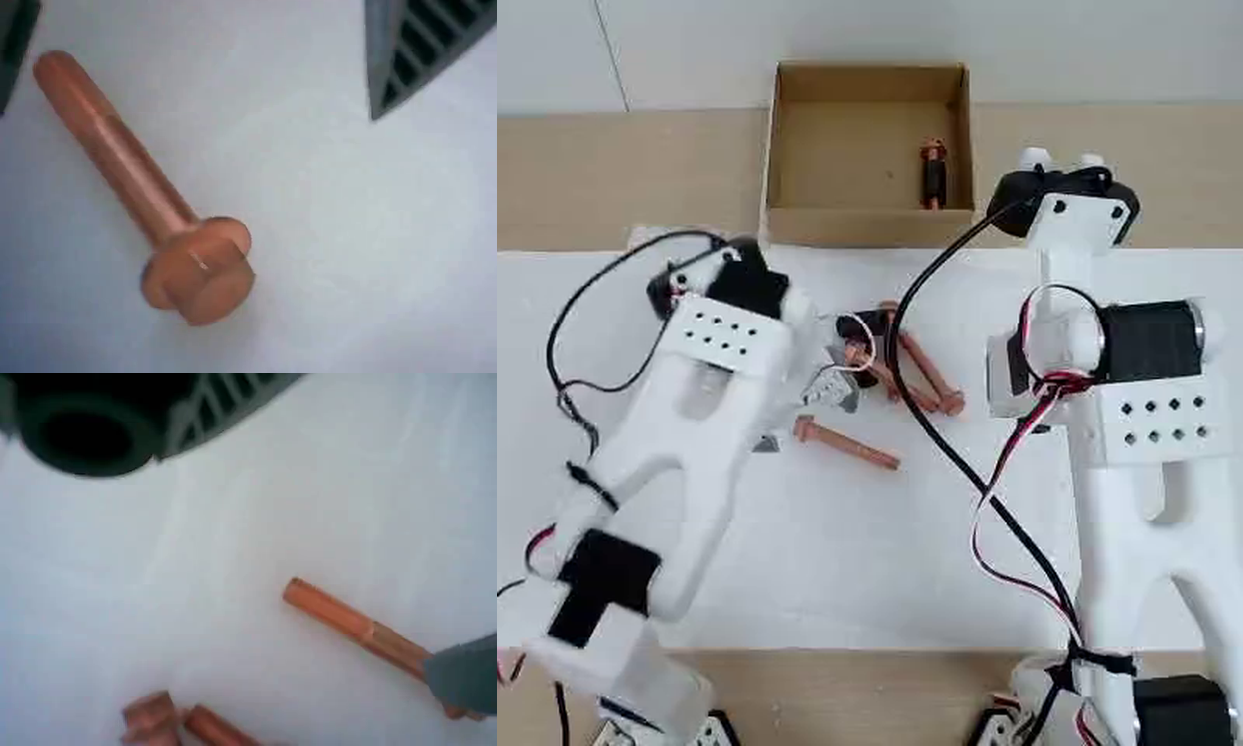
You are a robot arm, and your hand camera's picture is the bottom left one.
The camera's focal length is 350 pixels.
In the real scene, the point at column 391, row 429 and the point at column 405, row 415 are separated by one centimetre, point to point.
Between the point at column 415, row 432 and the point at column 418, row 397, the distance is two centimetres.
distance from the point at column 293, row 404 to the point at column 421, row 417 is roughly eight centimetres
Looking through the camera, the point at column 405, row 415 is about twenty-two centimetres away.
